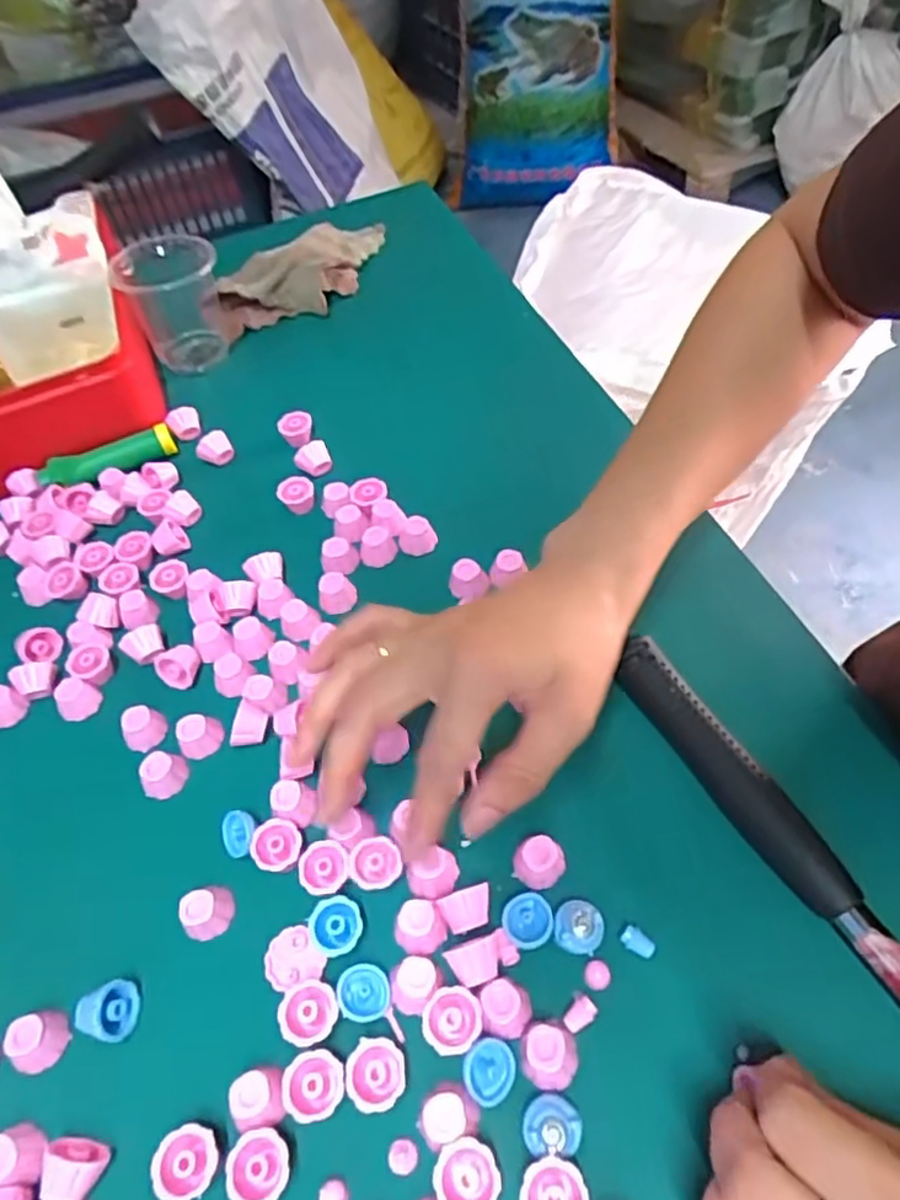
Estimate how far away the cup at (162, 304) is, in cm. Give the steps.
Endpoints: (175, 234), (175, 373)
True size ≈ 9.5 cm
Size in the image = 373 - 234 = 139 px
Focal length ≈ 730 px
Depth = focal length × true size / size in the image = 730 × 9.5 / 139 = 49.9 cm
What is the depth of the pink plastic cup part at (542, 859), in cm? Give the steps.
Endpoints: (539, 834), (539, 890)
True size ≈ 2.2 cm
Size in the image = 890 - 834 = 56 px
Depth = focal length × true size / size in the image = 730 × 2.2 / 56 = 28.7 cm
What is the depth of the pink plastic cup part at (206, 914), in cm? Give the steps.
Endpoints: (177, 913), (235, 913)
True size ≈ 2.3 cm
Size in the image = 235 - 177 = 58 px
Depth = focal length × true size / size in the image = 730 × 2.3 / 58 = 28.9 cm
